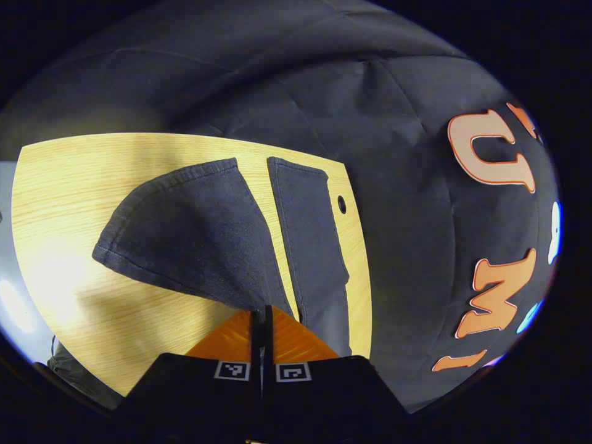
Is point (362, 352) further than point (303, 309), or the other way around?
point (362, 352)

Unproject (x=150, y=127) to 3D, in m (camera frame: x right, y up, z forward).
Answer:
(-0.518, 0.414, 0.502)

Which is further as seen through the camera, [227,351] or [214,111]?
[214,111]

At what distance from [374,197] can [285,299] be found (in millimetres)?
555

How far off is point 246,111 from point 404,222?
732 millimetres

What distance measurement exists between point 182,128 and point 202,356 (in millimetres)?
869

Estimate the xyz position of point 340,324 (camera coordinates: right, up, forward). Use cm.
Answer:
(12.3, -28.8, 42.6)

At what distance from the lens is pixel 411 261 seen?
61.1 centimetres

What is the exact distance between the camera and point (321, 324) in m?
0.35

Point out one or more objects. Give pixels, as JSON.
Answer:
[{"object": "wooden desk", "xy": [54, 203]}, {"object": "jeans", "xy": [214, 234]}]

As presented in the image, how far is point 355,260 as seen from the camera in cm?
60.9

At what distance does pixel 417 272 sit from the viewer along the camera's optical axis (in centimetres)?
59.3

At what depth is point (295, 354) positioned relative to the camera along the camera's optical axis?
77 mm

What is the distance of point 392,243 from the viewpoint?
2.163ft

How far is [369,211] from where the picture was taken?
0.70 meters

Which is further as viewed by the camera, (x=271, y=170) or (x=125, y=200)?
(x=271, y=170)

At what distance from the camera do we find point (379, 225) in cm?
68.4

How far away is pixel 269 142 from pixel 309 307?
0.70m
